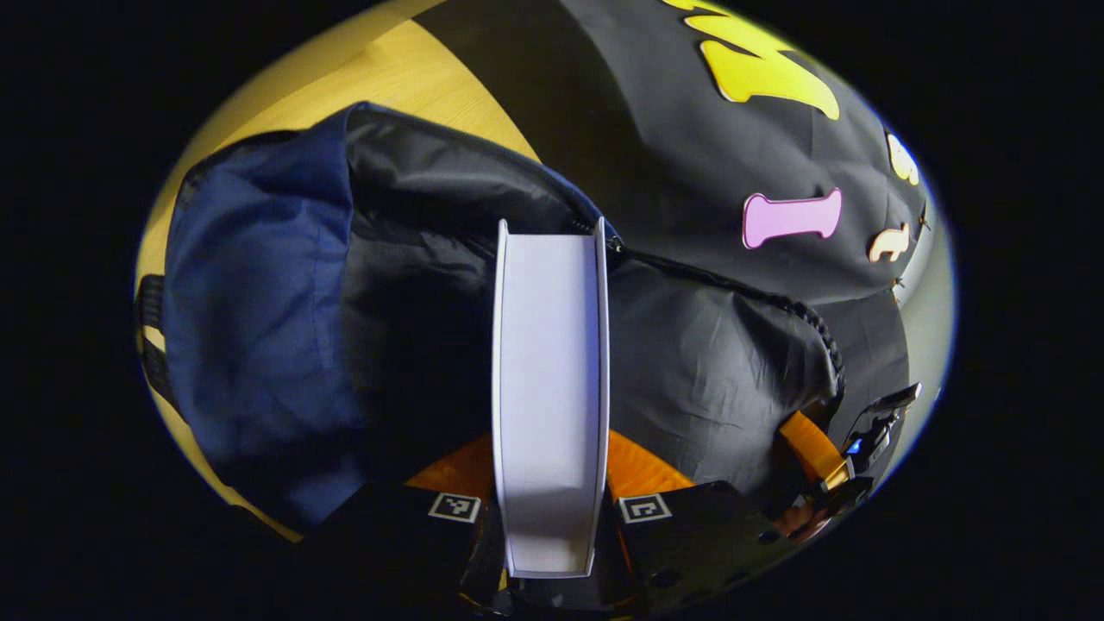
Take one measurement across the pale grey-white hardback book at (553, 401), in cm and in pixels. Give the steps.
True span: about 4.1 cm
Edge pixels: (492, 401), (608, 401)
Apparent span = 608 - 492 = 116 px
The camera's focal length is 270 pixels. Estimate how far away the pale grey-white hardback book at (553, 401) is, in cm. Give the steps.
Depth = focal length * true span / apparent span = 270 * 4.1 / 116 = 9.5 cm
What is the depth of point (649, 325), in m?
0.146
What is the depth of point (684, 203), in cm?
42.3
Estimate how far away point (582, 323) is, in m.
0.097
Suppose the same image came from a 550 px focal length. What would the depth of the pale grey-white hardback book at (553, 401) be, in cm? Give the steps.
Depth = focal length * true span / apparent span = 550 * 4.1 / 116 = 19.4 cm
